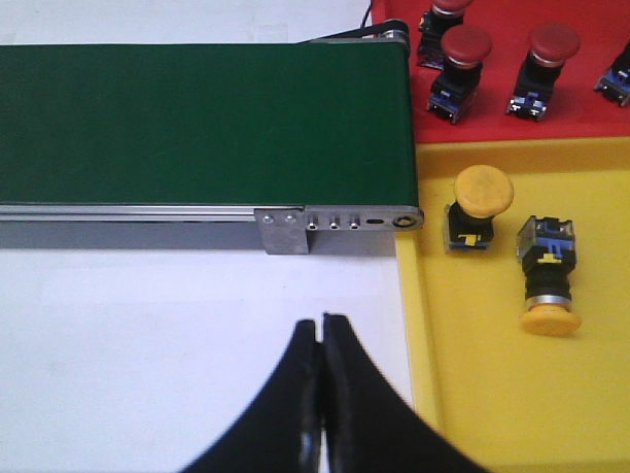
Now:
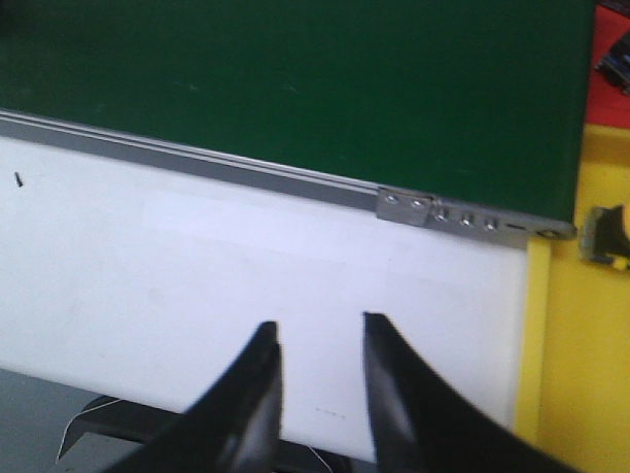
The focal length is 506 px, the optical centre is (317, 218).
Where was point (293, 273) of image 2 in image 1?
[195, 318]
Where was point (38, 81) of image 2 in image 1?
out of view
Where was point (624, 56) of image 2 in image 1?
[441, 92]
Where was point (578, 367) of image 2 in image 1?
[466, 346]
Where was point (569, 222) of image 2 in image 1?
[415, 206]
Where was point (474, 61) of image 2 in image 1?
[316, 103]
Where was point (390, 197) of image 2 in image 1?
[266, 217]
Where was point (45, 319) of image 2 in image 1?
out of view
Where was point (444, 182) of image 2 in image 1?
[307, 194]
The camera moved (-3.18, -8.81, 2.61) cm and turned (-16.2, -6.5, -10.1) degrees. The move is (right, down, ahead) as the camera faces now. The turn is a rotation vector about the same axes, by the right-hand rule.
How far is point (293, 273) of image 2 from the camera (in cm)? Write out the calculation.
Same point in image 1: (195, 318)
Lens distortion: small
Corrected for the turn = (195, 318) rotated by (16.2, 6.5, 10.1) degrees = (253, 156)
Disparity in y = 156 − 273 = -117 px
Pixels from centre = 156 − 218 = -62 px
Depth = (focal length × move down − pixels from centre × move ahead) / disparity = (506 × (-8.81) − (-62) × 2.61) / (-117) = (-4457.86 − (-161.82)) / (-117) = -4296.04 / (-117) = 36.7 cm
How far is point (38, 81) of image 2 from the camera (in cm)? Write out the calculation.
Same point in image 1: out of view, so can't triangulate
Depth ≈ 33.6 cm
